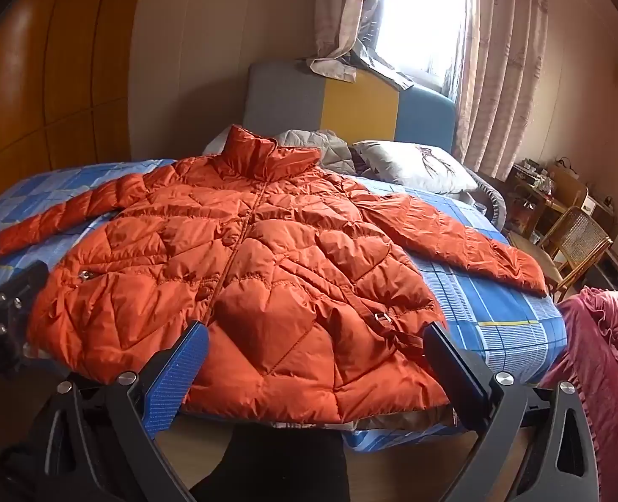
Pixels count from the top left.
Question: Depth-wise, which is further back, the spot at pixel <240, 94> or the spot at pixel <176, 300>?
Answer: the spot at pixel <240, 94>

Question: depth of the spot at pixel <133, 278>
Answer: 9.8 inches

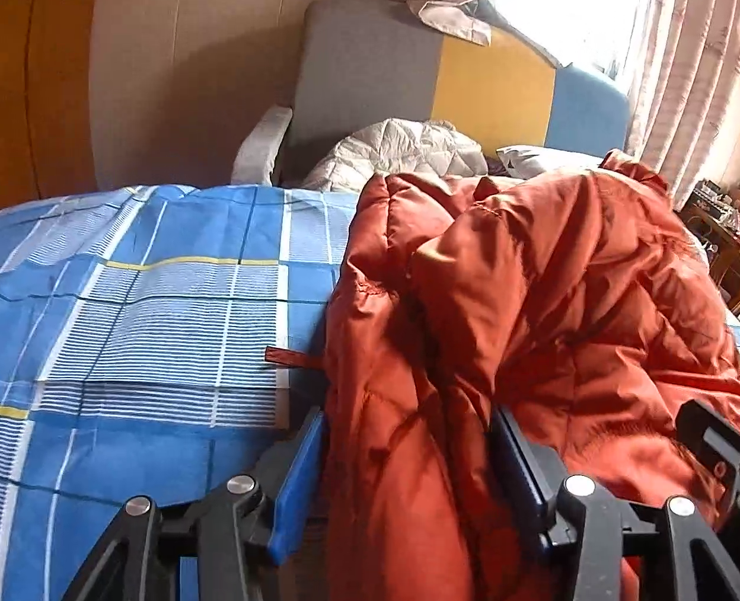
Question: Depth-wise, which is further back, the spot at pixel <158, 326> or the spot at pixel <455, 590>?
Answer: the spot at pixel <158, 326>

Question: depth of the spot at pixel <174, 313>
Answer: 9.3 inches

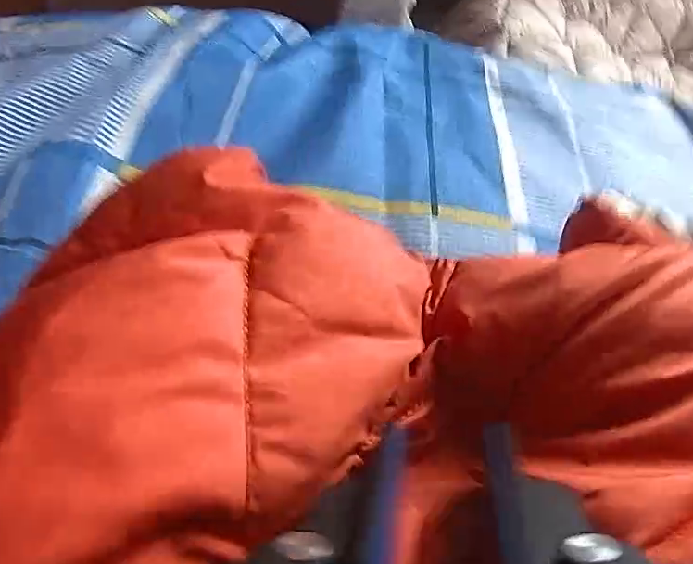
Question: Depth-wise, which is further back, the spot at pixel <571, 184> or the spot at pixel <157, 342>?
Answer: the spot at pixel <571, 184>

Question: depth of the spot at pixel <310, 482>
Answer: 4.3 inches

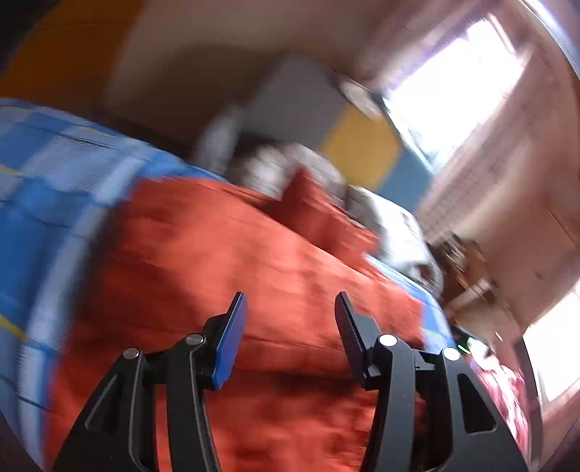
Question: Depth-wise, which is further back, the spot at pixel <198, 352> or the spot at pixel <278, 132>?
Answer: the spot at pixel <278, 132>

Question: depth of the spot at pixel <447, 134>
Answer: 43.0 inches

